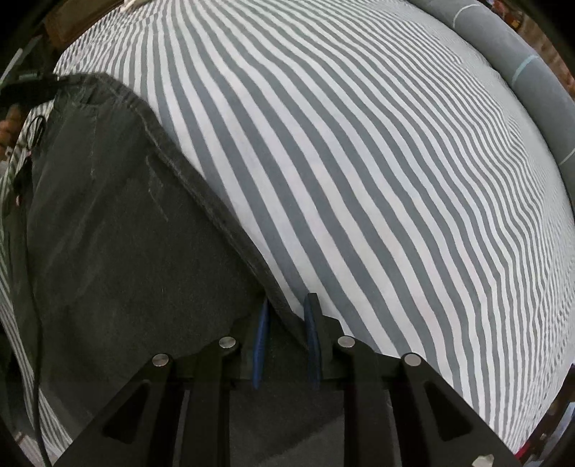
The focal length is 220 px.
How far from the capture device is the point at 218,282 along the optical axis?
10.5 centimetres

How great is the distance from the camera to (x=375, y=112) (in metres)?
0.126

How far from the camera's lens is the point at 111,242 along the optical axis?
0.354 feet

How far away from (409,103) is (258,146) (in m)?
0.126

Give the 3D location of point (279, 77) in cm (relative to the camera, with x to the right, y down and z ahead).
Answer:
(-0.5, -12.4, 13.0)

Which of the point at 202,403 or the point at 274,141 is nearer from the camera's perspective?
the point at 202,403

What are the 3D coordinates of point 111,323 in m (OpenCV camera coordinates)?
(-0.110, 0.050, 0.101)

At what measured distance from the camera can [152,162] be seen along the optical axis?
0.114 metres

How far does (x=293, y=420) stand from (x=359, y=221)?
0.386ft

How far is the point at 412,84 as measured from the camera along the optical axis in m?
0.133

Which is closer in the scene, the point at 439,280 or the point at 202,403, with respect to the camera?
the point at 202,403

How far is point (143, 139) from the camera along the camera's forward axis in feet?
0.381

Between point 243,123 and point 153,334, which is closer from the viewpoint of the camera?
point 153,334

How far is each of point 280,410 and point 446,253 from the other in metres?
0.134

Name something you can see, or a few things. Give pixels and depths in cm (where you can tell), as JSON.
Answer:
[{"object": "thin black cable", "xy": [37, 359]}, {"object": "striped bed sheet", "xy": [396, 180], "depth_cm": 11.8}]

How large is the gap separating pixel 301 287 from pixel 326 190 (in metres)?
0.053

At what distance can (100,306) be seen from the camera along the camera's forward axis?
102 mm

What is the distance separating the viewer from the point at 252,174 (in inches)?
4.65
